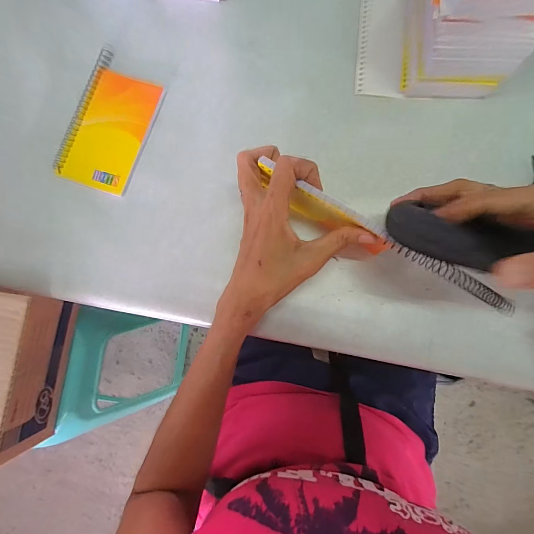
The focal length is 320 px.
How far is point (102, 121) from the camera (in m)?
0.345
